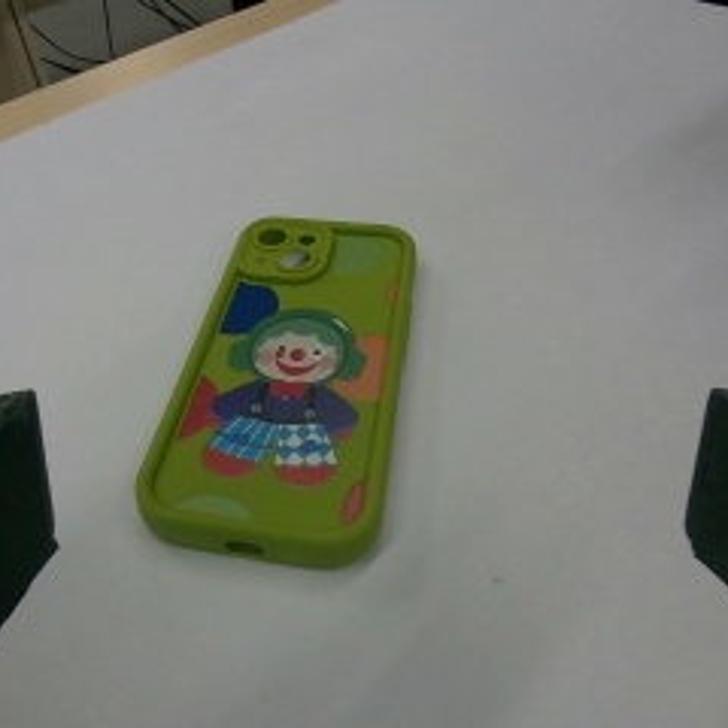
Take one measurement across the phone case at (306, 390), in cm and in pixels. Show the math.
Real size ≈ 7.6 cm
Opposite edges: (183, 373), (397, 403)
Size in pixels = √((397 − 183)² + (403 − 373)²) = 216 px
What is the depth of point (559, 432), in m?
0.226
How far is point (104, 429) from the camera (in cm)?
23.5
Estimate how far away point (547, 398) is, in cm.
23.6
